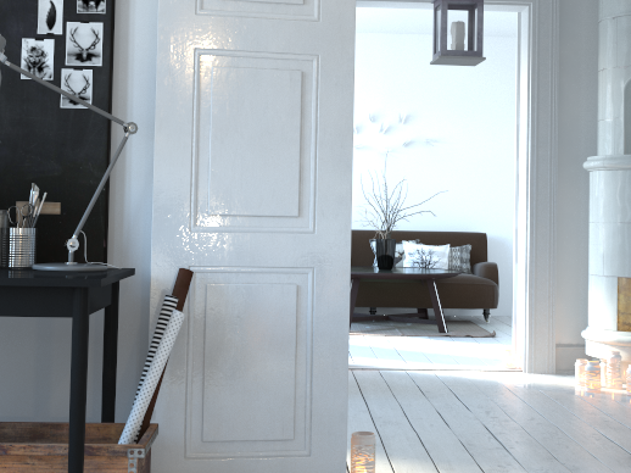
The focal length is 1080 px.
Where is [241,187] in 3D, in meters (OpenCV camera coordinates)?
(-0.24, -0.16, 3.59)

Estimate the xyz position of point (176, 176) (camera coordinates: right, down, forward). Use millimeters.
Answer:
(-457, -199, 3551)

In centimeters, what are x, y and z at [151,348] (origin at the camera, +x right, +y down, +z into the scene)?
(-51, 34, 339)

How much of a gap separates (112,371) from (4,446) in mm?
495

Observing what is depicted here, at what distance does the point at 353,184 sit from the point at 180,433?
24.0 ft

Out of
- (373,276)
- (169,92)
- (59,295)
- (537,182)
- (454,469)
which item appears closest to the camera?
(59,295)

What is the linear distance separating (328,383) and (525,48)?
151 inches

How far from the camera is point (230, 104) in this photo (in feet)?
11.7

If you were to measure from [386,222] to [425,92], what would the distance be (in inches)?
75.0

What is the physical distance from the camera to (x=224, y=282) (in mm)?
3595

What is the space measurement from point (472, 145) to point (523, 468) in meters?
6.89

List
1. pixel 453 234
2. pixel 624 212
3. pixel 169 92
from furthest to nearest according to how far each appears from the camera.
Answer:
pixel 453 234 > pixel 624 212 > pixel 169 92

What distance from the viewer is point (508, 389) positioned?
6.10 m

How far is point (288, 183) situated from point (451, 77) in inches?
292

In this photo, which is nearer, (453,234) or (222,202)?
(222,202)

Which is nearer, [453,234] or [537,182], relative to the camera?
[537,182]

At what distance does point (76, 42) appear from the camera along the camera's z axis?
3.64 meters

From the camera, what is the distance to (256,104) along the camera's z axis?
3595mm

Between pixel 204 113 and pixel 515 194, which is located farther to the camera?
pixel 515 194

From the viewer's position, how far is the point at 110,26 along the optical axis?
3.65 metres

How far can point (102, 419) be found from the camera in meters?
3.51

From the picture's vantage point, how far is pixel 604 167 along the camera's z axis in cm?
633

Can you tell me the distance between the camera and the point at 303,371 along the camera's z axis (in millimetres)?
3648
